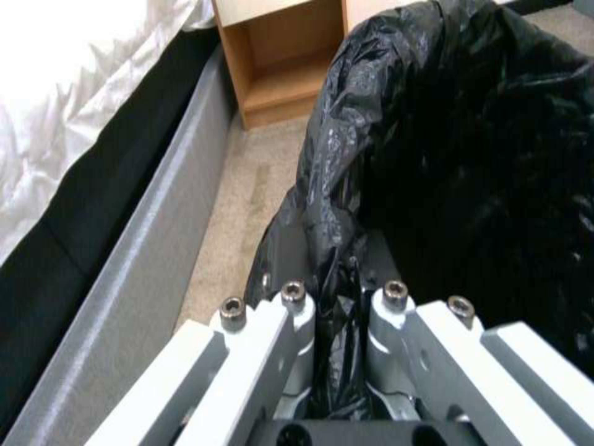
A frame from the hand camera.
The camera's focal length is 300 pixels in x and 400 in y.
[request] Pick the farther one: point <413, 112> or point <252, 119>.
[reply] point <252, 119>
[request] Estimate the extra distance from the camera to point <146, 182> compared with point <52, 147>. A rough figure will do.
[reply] about 9 inches
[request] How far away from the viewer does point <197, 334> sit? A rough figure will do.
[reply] about 3 inches
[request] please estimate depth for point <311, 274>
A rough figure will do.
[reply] about 4 inches
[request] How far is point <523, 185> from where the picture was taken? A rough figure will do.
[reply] about 7 inches
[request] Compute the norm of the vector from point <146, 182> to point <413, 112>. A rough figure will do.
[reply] about 24 inches
